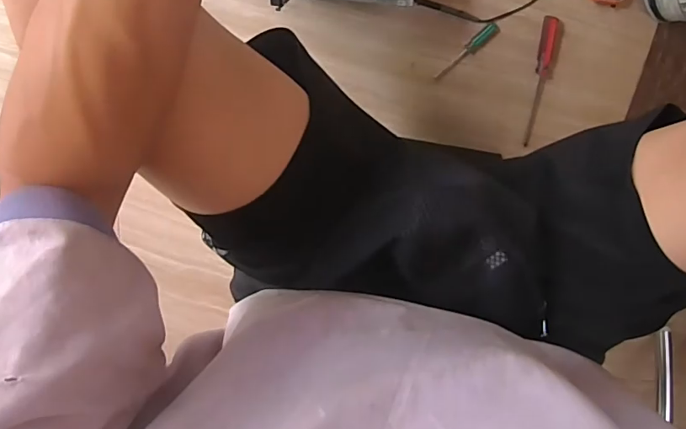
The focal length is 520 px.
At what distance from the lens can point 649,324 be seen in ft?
1.428

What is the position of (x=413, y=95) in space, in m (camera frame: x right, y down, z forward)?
(0.102, -0.168, 0.723)

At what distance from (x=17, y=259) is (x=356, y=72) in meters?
0.578

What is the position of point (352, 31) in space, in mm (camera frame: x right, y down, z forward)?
(14, -246, 668)

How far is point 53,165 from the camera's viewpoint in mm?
219

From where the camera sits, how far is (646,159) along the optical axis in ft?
1.163

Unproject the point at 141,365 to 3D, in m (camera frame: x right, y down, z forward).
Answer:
(-0.098, 0.079, 0.236)

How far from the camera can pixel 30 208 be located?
0.728 ft

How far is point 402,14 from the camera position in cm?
65.4

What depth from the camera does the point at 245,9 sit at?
2.157 ft

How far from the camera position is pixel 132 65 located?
200mm

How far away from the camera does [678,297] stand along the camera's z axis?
16.51 inches

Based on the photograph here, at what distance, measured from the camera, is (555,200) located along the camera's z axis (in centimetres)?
41.8
